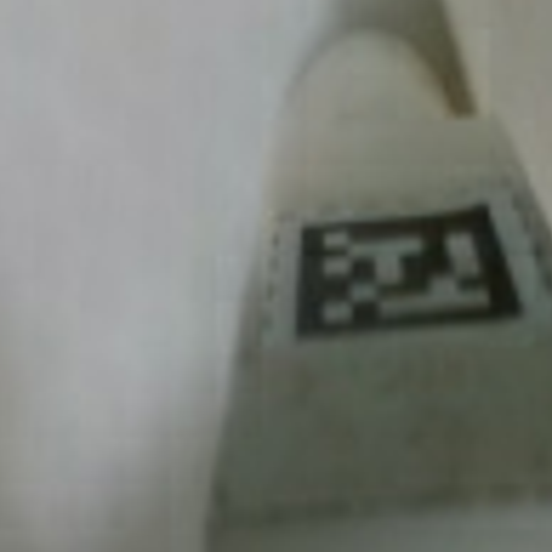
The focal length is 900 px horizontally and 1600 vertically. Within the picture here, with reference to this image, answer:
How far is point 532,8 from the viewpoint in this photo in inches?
4.64

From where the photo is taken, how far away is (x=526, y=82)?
0.12m

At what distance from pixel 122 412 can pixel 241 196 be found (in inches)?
1.20

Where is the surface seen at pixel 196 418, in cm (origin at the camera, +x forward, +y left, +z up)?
(15.9, 1.4, -1.4)

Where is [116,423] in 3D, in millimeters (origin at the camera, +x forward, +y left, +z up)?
(159, 27, -14)

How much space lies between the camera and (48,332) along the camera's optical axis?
0.16 metres

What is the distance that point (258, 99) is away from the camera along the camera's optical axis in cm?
14.7

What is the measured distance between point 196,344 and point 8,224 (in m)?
0.03

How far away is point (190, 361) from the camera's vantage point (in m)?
0.16

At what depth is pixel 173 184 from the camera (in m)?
0.15

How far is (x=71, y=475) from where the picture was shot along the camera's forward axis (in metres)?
0.16

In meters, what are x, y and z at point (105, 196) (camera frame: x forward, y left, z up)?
(0.151, 0.028, 0.007)

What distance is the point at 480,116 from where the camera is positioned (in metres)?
0.12

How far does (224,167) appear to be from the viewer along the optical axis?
150 millimetres

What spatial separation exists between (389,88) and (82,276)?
58mm
